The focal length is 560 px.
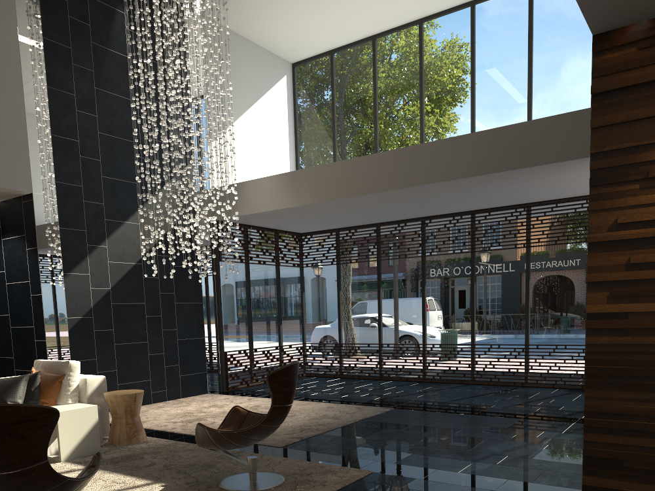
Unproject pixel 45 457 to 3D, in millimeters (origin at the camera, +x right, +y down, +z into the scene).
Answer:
(-1293, 951, 2427)

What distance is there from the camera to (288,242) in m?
10.9

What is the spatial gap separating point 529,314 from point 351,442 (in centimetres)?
460

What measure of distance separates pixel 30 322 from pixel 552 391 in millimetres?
7203

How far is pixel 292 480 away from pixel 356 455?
0.90m

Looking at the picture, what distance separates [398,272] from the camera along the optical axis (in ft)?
33.1

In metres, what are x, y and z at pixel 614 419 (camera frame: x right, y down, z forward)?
(1.74, 1.03, 3.28)

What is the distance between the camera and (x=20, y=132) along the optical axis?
23.2ft

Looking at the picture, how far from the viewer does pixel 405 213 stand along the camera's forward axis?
944cm

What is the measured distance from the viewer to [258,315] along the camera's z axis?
1012cm

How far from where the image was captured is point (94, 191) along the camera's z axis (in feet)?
25.5

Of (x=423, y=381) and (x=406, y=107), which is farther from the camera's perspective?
(x=406, y=107)

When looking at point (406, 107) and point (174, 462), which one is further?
point (406, 107)

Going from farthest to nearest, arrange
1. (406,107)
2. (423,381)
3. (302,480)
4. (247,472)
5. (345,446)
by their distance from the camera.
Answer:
1. (406,107)
2. (423,381)
3. (345,446)
4. (247,472)
5. (302,480)

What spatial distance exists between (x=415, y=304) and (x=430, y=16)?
4.58 metres

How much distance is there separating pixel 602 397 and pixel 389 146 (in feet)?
24.7

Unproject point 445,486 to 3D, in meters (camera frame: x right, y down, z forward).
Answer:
(0.84, 1.69, 3.75)

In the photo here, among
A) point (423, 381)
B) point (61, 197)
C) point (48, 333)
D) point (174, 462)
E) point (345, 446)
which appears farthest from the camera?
point (423, 381)

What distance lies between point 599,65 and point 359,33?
24.8ft

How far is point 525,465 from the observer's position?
4241mm

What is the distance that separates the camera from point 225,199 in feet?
30.6

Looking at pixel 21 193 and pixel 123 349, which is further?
pixel 123 349

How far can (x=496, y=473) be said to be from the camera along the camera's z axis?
4.05 meters
